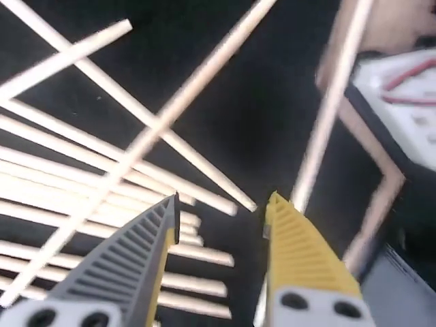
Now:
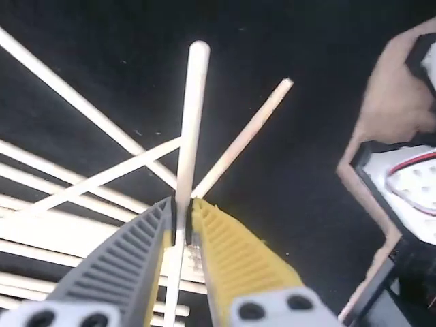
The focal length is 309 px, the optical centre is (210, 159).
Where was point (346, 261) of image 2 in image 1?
[339, 210]
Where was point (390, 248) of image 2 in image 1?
[391, 192]
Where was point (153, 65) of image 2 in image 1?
out of view
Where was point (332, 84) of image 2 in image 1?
out of view
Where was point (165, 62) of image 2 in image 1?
out of view
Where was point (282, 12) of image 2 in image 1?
out of view
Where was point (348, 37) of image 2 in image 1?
out of view
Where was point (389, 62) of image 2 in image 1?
out of view
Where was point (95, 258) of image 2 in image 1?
on the gripper
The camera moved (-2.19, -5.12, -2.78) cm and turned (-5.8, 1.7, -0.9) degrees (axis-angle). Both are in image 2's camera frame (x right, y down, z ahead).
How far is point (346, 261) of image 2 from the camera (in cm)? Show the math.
Same point in image 1: (339, 210)
Lens distortion: small
Corrected for the turn = (339, 210) rotated by (5.8, -1.7, 0.9) degrees = (326, 180)
Shift in y = 180 − 261 = -81 px
Pixels from centre = 180 − 159 = 21 px
Depth = (focal length × move down − pixels from centre × move ahead) ÷ shift = (309 × (-5.12) − 21 × (-2.78)) ÷ (-81) = (-1582.08 − (-58.38)) ÷ (-81) = -1523.7 ÷ (-81) = 18.8 cm
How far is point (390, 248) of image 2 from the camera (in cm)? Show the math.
Same point in image 1: (391, 192)
Lens distortion: small
Corrected for the turn = (391, 192) rotated by (5.8, -1.7, 0.9) degrees = (378, 163)
Shift in y = 163 − 248 = -85 px
Pixels from centre = 163 − 159 = 4 px
Depth = (focal length × move down − pixels from centre × move ahead) ÷ shift = (309 × (-5.12) − 4 × (-2.78)) ÷ (-85) = (-1582.08 − (-11.12)) ÷ (-85) = -1570.96 ÷ (-85) = 18.5 cm
